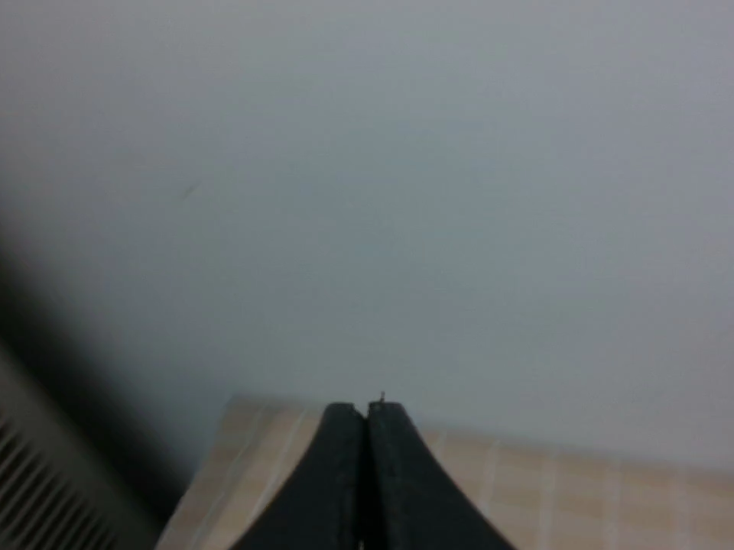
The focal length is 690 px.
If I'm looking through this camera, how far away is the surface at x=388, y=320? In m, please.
0.520 m.
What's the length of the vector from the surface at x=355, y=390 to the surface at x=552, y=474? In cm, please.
18.3 cm
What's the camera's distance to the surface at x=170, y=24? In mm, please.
411 mm or so.
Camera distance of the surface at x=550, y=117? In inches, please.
The camera is 15.0 in from the surface at x=550, y=117.
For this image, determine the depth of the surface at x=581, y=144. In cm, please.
Depth: 38.8 cm.
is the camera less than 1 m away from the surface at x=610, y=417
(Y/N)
Y
